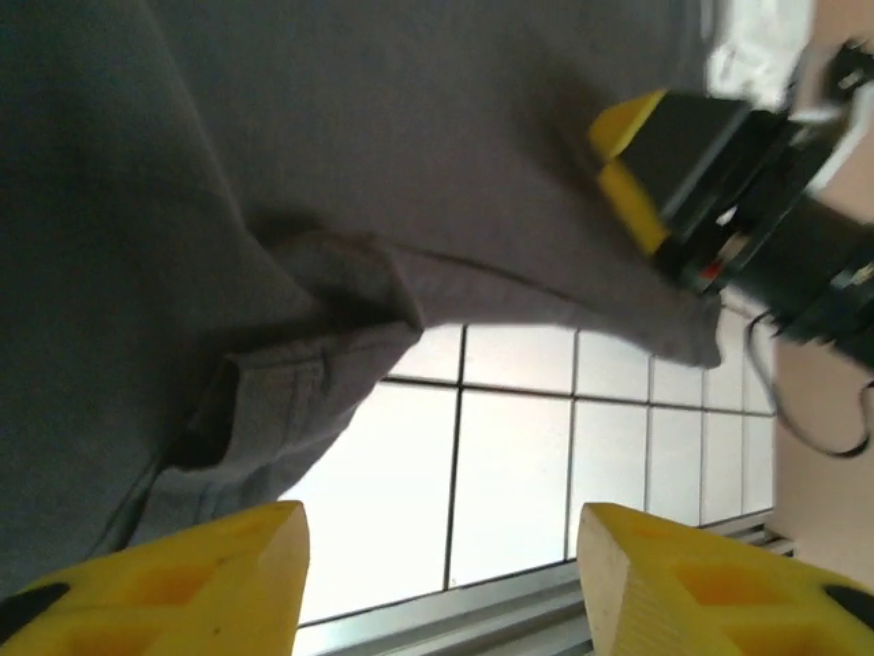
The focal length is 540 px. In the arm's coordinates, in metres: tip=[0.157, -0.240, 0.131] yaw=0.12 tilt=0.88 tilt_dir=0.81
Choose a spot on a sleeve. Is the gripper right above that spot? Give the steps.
Sleeve: pixel (275, 397)
Spot straight below the gripper: (205, 449)
Gap right in the picture ≈ 0.019 m
Gap up in the picture ≈ 0.017 m
Picture right, in the arm's axes = (cos(yaw), sin(yaw)) = (cos(0.12), sin(0.12)) = (0.993, 0.120)
Picture up, in the arm's axes = (-sin(yaw), cos(yaw)) = (-0.120, 0.993)
Move = gap right × picture right + gap up × picture up = 0.019 × (0.993, 0.120) + 0.017 × (-0.120, 0.993) = (0.017, 0.019) m
New position = tip + move = (0.157, -0.240) + (0.017, 0.019) = (0.174, -0.221) m
Distance to move = √(0.017² + 0.019²) = 0.025 m
Lined up (within 0.02 m)? 0.025 ≥ 0.02, so no
